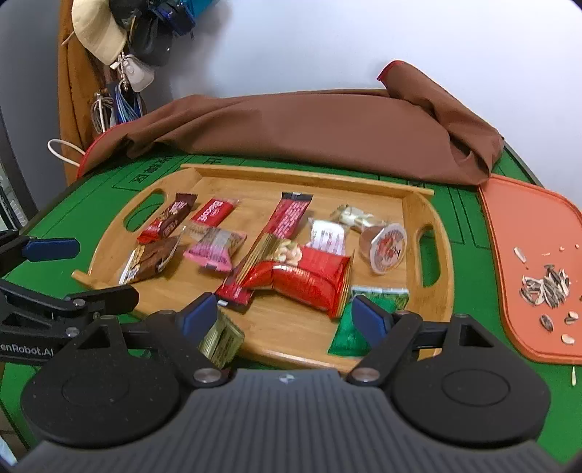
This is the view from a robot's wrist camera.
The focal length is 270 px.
Prompt: Can you tell how far the spot at pixel column 485, row 350 is from the camera, in mm? Answer in JSON.
Response: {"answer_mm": 55}

Prompt: Find any snacks and give the pixel. Answer in JSON.
Response: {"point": [306, 277]}

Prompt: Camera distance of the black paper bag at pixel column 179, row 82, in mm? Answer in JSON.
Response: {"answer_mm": null}

Prompt: In this picture, how far from the camera is the spot at pixel column 138, row 65, in mm? Answer in JSON.
Response: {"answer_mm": 620}

Prompt: At which pixel can you see the wooden tray, and how far away, in mm? Answer in JSON.
Response: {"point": [411, 204], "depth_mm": 308}

